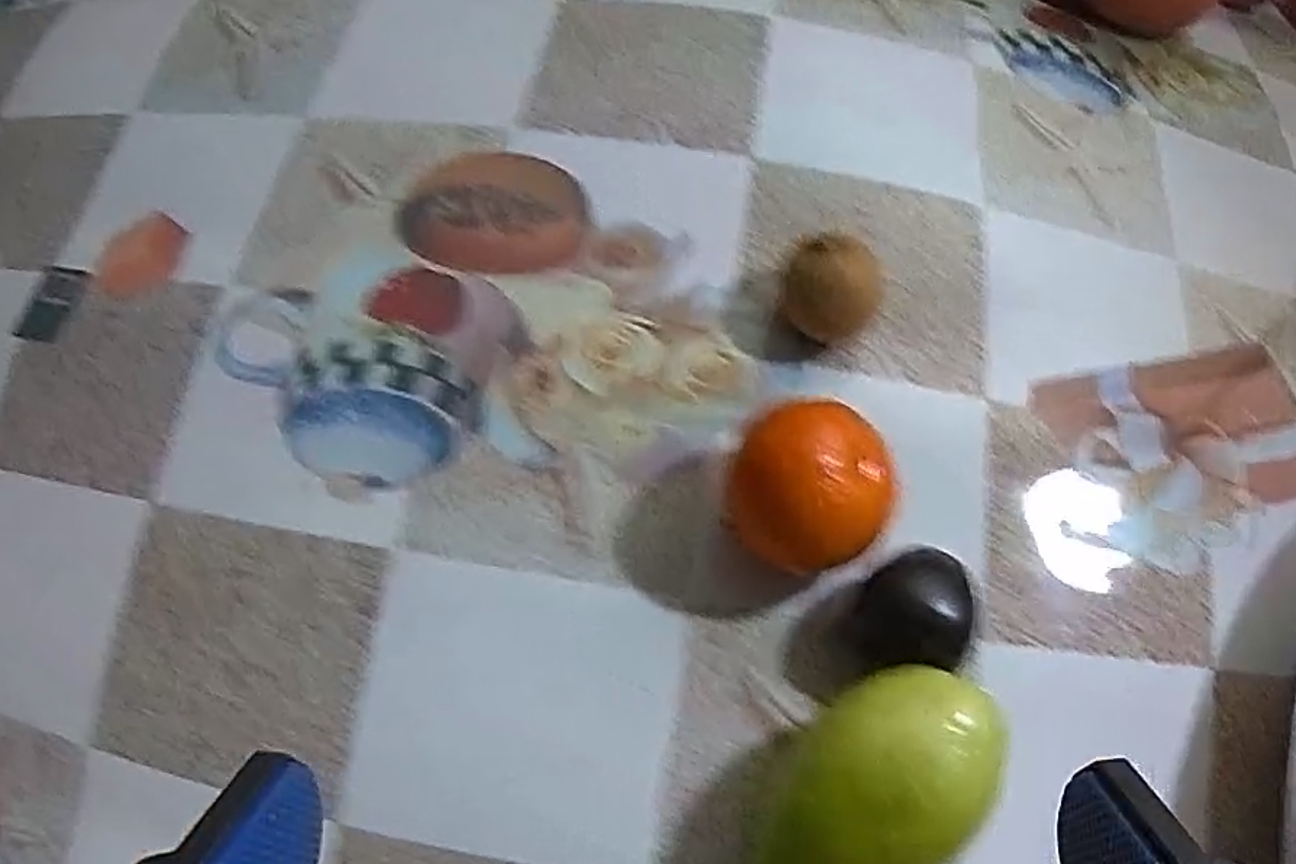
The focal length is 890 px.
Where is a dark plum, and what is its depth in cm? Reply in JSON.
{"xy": [909, 611], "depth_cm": 17.3}
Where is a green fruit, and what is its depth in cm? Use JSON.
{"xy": [882, 787], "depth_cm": 14.7}
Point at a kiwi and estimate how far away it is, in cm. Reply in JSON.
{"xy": [827, 284], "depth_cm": 19.7}
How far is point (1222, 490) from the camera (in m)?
0.21
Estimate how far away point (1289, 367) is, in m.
0.23
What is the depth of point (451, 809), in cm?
17.3
